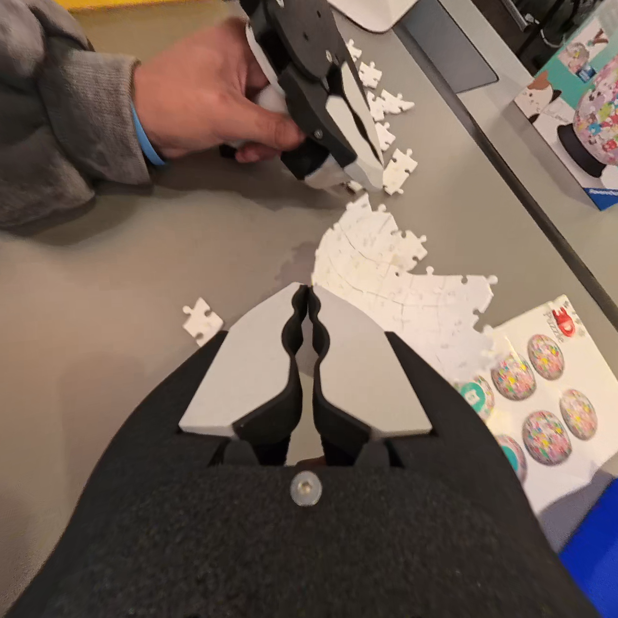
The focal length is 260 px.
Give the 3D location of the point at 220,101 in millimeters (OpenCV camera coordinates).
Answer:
(-58, -135, 169)

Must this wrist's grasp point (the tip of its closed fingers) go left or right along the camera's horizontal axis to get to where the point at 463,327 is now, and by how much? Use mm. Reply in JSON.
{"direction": "right", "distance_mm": 95}

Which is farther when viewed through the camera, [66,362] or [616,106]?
[616,106]

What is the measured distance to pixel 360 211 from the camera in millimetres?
187

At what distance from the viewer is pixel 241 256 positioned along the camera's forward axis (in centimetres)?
22.9

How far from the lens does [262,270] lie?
0.230 m

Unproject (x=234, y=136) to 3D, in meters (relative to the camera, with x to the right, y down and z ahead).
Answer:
(-0.053, -0.123, 0.186)

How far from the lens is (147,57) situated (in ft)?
0.863

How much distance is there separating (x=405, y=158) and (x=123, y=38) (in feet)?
1.035

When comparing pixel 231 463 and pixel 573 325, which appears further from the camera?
pixel 573 325

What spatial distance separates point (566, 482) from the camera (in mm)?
230

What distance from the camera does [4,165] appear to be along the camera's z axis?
0.159 meters

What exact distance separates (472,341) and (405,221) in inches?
6.50

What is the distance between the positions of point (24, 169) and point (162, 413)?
0.211m

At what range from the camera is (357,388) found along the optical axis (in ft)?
0.242

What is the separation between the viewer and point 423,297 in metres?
0.184

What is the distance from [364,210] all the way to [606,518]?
1.057ft

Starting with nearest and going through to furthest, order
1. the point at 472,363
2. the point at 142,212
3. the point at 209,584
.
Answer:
the point at 209,584
the point at 472,363
the point at 142,212

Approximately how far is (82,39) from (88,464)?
28.6cm

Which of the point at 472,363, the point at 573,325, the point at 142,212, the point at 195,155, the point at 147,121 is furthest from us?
the point at 573,325

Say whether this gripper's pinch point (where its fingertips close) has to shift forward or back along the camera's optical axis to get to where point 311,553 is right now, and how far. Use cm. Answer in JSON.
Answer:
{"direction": "back", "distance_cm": 10.2}

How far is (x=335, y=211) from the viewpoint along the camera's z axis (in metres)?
0.260

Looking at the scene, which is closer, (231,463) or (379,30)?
(231,463)

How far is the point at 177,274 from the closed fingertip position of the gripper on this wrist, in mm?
132

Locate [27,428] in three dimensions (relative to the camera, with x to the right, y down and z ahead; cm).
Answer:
(-18.6, 7.9, 17.1)

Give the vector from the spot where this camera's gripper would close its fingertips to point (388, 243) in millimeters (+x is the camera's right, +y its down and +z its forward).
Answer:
(63, -41, 62)

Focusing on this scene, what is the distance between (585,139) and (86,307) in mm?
564
